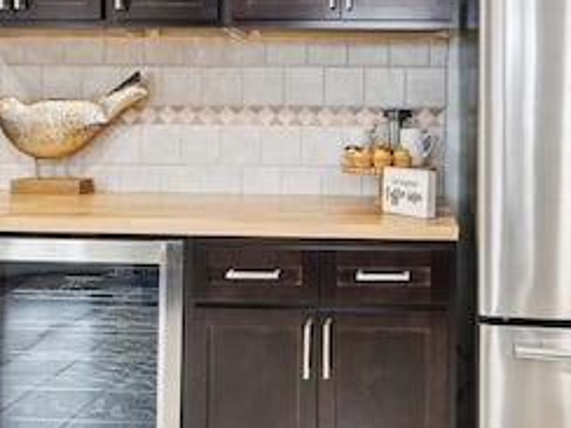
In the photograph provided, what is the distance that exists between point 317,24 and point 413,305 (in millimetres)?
976

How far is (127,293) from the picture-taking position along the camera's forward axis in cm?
279

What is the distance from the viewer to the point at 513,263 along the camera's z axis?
2.31 metres

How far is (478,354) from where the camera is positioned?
7.95ft

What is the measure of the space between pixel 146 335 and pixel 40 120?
3.29 feet

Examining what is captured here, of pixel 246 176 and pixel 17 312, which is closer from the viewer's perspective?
pixel 17 312

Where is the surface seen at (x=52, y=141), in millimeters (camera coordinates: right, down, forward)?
(-831, -271, 3352)

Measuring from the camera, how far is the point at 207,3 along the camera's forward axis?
2.98m

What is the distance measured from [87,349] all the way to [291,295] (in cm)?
65

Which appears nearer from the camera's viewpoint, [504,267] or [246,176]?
[504,267]

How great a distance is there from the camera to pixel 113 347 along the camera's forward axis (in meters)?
2.83

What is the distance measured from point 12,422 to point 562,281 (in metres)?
1.70

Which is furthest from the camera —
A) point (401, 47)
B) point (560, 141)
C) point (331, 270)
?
point (401, 47)

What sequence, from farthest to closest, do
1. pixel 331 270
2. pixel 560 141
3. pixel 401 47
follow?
pixel 401 47 → pixel 331 270 → pixel 560 141

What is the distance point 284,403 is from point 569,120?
3.87ft

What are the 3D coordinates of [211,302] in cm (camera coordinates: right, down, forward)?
(-21, 26, 273)

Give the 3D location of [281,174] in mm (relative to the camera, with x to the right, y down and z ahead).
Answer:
(-8, -154, 3403)

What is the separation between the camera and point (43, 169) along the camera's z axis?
11.6 feet

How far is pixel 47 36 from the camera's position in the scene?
11.3ft

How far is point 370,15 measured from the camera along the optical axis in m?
2.88

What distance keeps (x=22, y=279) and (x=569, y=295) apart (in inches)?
63.6

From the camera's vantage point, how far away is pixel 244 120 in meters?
3.41

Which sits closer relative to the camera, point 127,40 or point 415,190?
point 415,190
